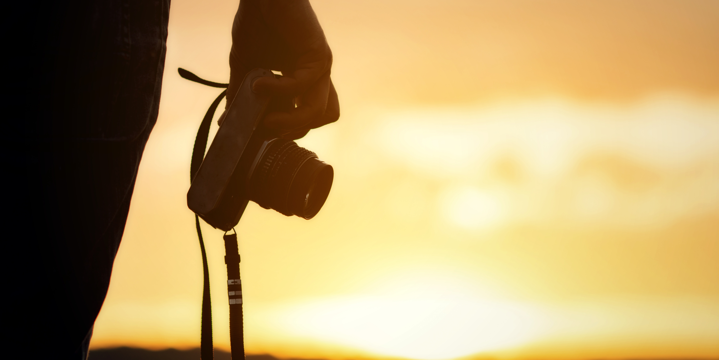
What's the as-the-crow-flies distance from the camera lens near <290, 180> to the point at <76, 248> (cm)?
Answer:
Approx. 18.2 cm.
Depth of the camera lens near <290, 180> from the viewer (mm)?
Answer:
Approx. 462 mm.
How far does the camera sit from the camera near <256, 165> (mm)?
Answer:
Approx. 459 mm.
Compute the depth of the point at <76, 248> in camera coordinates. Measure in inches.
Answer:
Approx. 12.5 in.
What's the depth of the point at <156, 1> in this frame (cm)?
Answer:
Approx. 34.4 cm.
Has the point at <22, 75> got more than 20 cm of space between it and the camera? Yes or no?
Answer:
Yes.
